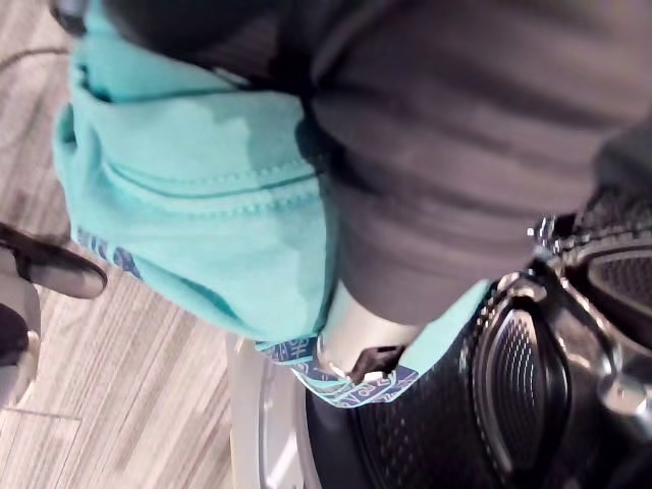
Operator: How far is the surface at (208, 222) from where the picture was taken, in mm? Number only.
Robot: 79
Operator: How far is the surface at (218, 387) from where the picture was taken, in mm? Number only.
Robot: 681
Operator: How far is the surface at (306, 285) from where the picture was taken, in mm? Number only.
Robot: 90
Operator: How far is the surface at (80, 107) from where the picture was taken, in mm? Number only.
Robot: 72
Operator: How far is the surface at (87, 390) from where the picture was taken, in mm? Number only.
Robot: 590
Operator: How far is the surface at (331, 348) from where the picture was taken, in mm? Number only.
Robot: 100
